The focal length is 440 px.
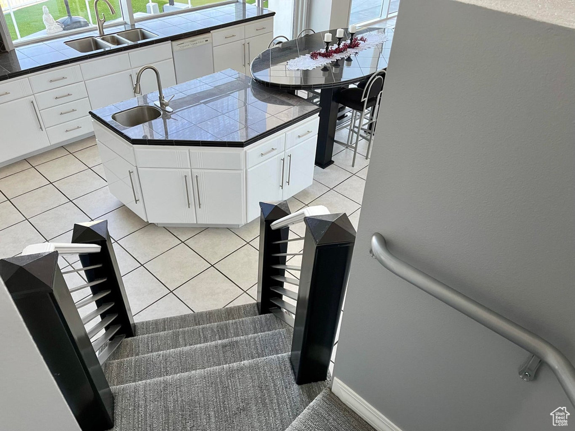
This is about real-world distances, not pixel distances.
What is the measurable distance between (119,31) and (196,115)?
2.27 metres

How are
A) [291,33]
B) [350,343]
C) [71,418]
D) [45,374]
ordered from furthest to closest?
[291,33] > [350,343] > [71,418] > [45,374]

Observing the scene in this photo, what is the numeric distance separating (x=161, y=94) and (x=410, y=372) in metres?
2.84

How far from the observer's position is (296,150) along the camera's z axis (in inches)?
144

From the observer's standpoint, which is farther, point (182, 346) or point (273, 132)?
point (273, 132)

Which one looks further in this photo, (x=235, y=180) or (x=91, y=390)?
(x=235, y=180)

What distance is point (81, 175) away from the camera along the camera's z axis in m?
4.20

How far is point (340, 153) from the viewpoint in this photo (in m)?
4.78

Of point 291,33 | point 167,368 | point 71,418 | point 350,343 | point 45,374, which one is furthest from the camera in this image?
point 291,33

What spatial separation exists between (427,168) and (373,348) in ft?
2.34

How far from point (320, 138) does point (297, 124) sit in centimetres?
95

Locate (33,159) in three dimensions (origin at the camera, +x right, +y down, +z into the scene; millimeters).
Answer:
(-2543, -566, 4406)

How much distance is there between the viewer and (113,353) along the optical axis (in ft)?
7.56

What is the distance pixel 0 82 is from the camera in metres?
3.77

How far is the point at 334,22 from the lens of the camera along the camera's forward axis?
6449mm

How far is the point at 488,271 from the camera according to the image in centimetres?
103

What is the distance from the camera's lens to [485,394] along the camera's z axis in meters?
1.18

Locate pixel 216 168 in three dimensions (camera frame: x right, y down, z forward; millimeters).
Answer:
(-525, -351, 3248)

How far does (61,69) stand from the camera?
4109mm

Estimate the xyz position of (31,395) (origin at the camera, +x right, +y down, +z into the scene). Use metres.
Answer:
(-0.60, 0.42, 1.03)

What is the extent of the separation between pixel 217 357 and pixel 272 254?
61 centimetres

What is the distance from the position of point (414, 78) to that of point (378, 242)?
433mm

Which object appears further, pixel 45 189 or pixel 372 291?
pixel 45 189
